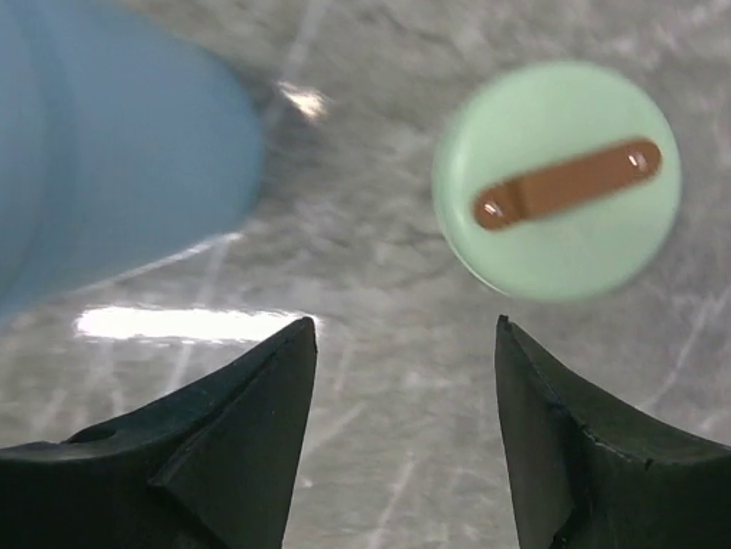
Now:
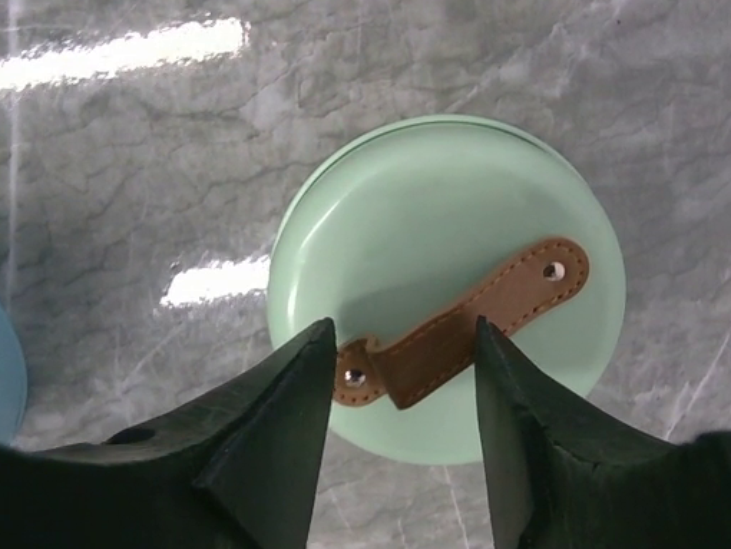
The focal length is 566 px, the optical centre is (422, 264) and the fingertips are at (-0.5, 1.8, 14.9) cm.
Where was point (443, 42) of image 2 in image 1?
[585, 18]
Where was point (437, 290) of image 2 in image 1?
[562, 156]
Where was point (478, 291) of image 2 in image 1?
[591, 158]
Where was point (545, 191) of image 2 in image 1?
[641, 110]
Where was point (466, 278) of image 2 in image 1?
[582, 151]
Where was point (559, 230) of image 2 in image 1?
[647, 133]
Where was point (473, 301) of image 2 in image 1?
[587, 163]
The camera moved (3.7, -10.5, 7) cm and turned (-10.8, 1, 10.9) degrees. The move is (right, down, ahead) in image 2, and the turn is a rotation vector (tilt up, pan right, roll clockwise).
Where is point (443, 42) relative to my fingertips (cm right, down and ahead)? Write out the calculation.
In image 1: (585, 18)
Lens distortion: small
With the camera's turn undone = (585, 18) rotated by (10.8, -1, -10.9) degrees = (527, -150)
Shift in y = -150 − 42 = -192 px
Pixels from centre = -150 − 264 = -414 px
Depth = (focal length × move down − pixels from centre × move ahead) / shift = (566 × (-10.5) − (-414) × 7) / (-192) = (-5943 − (-2898)) / (-192) = -3045 / (-192) = 15.9 cm
Right of the camera = (x − centre x) × depth / focal length = (443 − 422) × 15.9 / 566 = 0.6 cm
Down from the camera = (y − centre y) × depth / focal length = (42 − 264) × 15.9 / 566 = -6.2 cm
From the fingertips = (right, down, depth) − fingertips = (0.6, -6.2, 15.9) − (-0.5, 1.8, 14.9) = (1.1, -8.0, 1.0) cm
If I closed now, would that point be between the fingertips? no
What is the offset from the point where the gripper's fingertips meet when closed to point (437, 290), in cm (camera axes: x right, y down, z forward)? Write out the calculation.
In image 1: (562, 156)
Lens distortion: small
With the camera's turn undone = (562, 156) rotated by (10.8, -1, -10.9) degrees = (525, 15)
Shift in y = 15 − 290 = -275 px
Pixels from centre = 15 − 264 = -249 px
Depth = (focal length × move down − pixels from centre × move ahead) / shift = (566 × (-10.5) − (-249) × 7) / (-275) = (-5943 − (-1743)) / (-275) = -4200 / (-275) = 15.3 cm
Right of the camera = (x − centre x) × depth / focal length = (437 − 422) × 15.3 / 566 = 0.4 cm
Down from the camera = (y − centre y) × depth / focal length = (290 − 264) × 15.3 / 566 = 0.7 cm
From the fingertips = (right, down, depth) − fingertips = (0.4, 0.7, 15.3) − (-0.5, 1.8, 14.9) = (0.9, -1.1, 0.4) cm
If I closed now, would that point be between the fingertips? maybe
